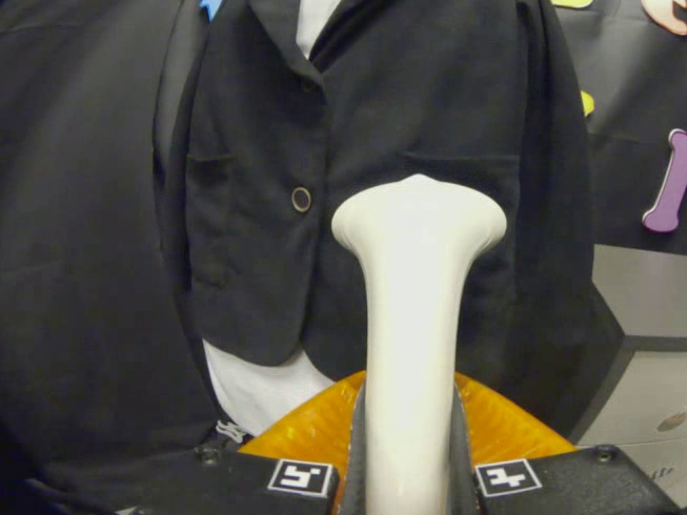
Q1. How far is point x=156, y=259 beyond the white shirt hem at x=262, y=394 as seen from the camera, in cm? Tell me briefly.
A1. Around 58.9 cm, I think.

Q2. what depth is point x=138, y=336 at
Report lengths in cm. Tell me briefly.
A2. Close to 90.8 cm.

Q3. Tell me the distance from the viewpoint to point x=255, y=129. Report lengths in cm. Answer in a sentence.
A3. It's 31.6 cm away.

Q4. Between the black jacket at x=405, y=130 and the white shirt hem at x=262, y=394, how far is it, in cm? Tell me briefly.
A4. Approximately 34.9 cm.

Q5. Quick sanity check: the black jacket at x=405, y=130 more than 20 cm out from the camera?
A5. yep

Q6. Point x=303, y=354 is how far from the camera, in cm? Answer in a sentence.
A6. I'd say 33.0 cm.

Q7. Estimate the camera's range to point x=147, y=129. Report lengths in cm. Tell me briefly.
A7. Estimated at 82.6 cm.

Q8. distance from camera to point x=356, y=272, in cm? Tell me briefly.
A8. Roughly 30.6 cm.

